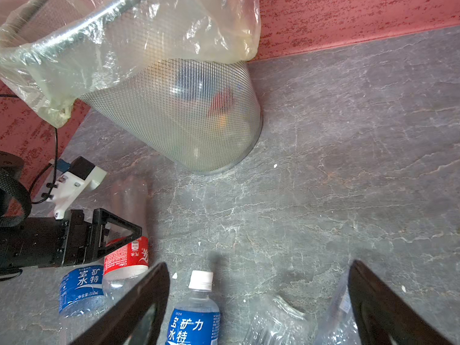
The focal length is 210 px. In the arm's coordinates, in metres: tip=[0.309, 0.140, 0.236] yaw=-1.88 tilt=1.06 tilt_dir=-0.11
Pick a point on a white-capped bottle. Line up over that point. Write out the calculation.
White-capped bottle: at (193, 324)
Spot straight below the gripper: (308, 286)
Gap right in the picture ≈ -0.132 m
Gap up in the picture ≈ -0.035 m
Picture right, in the arm's axes = (cos(yaw), sin(yaw)) = (cos(-1.88), sin(-1.88)) = (-0.304, -0.953)
Picture up, in the arm's axes = (-sin(yaw), cos(yaw)) = (0.953, -0.304)
Move = gap right × picture right + gap up × picture up = -0.132 × (-0.304, -0.953) + (-0.035) × (0.953, -0.304) = (0.007, 0.136) m
Goal = tip + move = (0.309, 0.140) + (0.007, 0.136) = (0.316, 0.276) m
Distance to move = √(0.007² + 0.136²) = 0.136 m
Lined up to begin with (within 0.02 m)? 0.136 ≥ 0.02, so no
